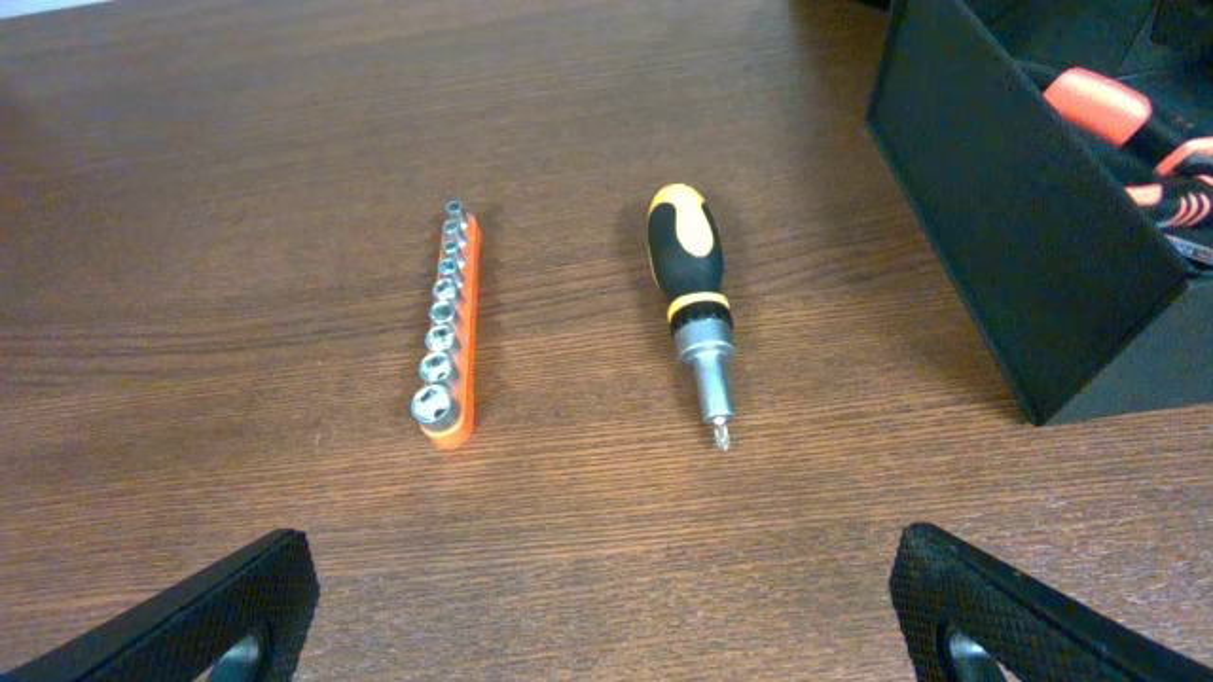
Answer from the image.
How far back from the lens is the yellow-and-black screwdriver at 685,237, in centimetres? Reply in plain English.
The distance from the camera to the yellow-and-black screwdriver at 685,237 is 24.8 centimetres.
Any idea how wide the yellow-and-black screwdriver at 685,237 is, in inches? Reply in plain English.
The width across the yellow-and-black screwdriver at 685,237 works out to 0.9 inches.
